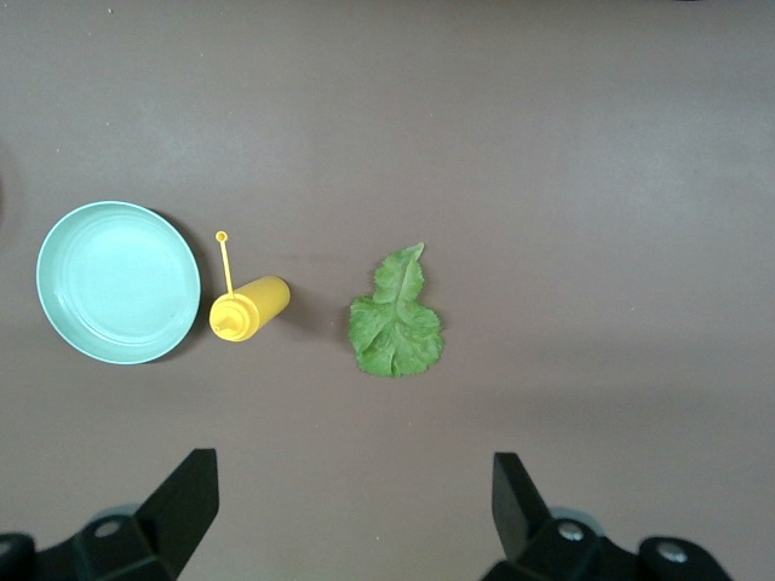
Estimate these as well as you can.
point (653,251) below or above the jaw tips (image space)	Above.
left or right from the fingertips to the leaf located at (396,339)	Right.
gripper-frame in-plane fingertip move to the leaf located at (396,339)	Right: 22 millimetres; down: 47 millimetres.
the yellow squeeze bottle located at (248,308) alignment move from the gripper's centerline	Left: 120 millimetres; up: 13 millimetres.
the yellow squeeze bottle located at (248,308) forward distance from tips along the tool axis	283 millimetres.
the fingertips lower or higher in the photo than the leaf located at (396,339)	Lower.
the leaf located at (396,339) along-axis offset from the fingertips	417 millimetres.
